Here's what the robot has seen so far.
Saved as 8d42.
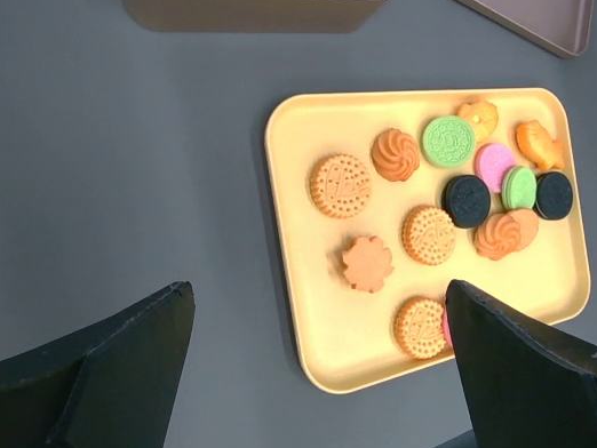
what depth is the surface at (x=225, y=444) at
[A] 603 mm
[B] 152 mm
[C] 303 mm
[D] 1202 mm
C
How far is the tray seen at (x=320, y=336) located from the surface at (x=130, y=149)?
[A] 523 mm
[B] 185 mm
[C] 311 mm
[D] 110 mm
B
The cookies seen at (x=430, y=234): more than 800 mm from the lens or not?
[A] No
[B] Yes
A
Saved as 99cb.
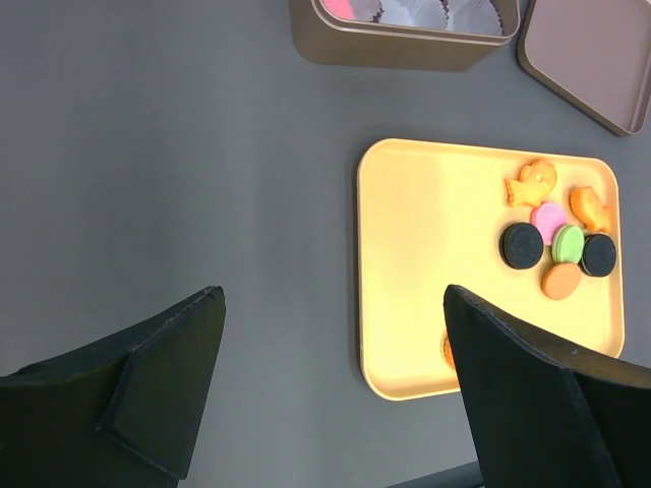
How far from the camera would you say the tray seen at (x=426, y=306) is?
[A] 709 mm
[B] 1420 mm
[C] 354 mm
C
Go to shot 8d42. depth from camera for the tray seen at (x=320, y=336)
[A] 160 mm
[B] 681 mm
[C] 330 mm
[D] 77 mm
C
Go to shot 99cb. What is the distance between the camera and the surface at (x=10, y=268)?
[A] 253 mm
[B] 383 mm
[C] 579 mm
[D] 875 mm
A
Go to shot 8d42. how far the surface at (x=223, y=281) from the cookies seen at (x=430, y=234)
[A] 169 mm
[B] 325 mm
A
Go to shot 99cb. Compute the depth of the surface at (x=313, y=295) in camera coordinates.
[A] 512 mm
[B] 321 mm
B
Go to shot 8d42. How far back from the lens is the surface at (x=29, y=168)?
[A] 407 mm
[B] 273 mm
B
